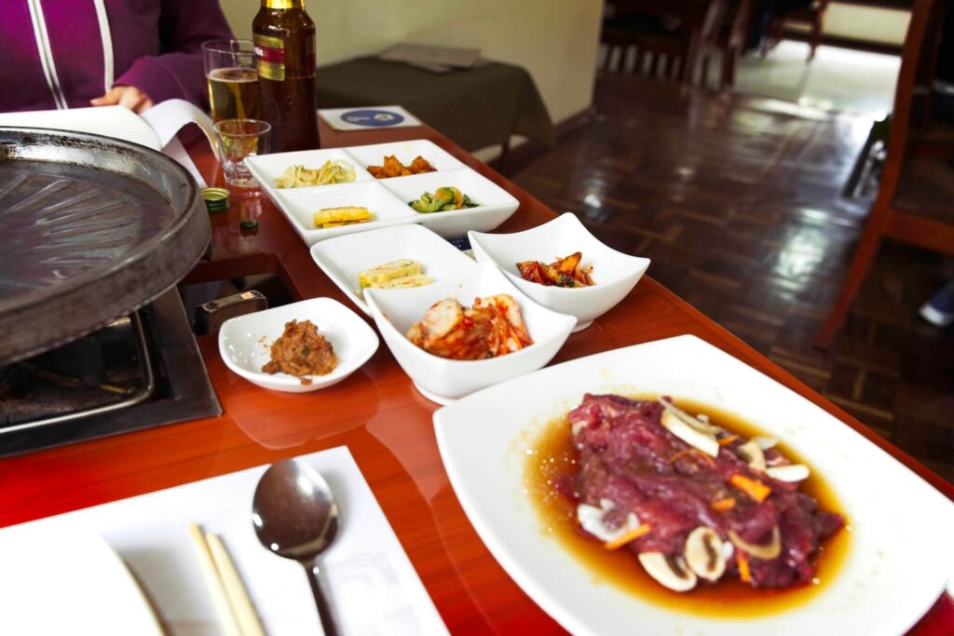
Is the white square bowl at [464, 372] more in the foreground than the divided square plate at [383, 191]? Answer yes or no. yes
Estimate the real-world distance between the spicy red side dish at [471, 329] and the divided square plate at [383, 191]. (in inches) Best guess: 10 inches.
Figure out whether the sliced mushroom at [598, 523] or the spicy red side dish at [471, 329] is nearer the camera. Going with the sliced mushroom.
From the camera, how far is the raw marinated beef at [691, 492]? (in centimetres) It's 59 centimetres away.
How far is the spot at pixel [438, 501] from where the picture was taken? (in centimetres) I'd say 62 centimetres.
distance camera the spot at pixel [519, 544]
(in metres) Roughly 0.58 metres from the viewpoint.
